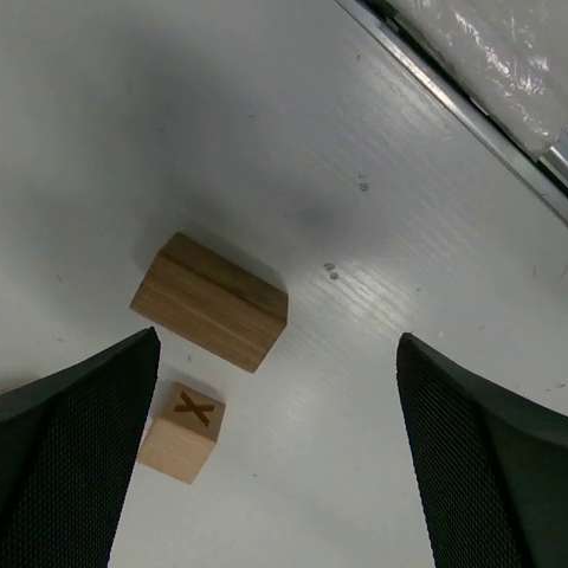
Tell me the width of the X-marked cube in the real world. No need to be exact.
3 centimetres
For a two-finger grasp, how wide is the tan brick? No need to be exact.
4 centimetres
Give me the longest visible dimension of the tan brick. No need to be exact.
6 centimetres
